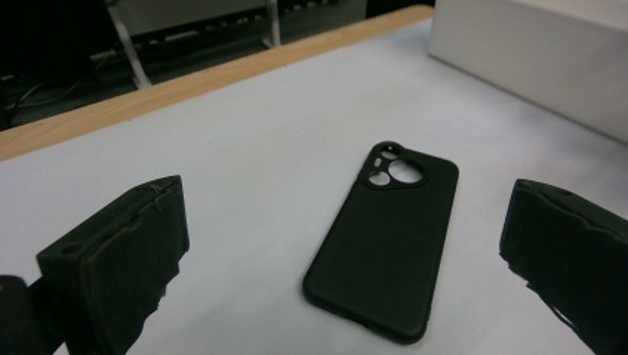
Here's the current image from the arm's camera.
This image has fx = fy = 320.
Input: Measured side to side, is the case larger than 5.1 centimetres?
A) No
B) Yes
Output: B
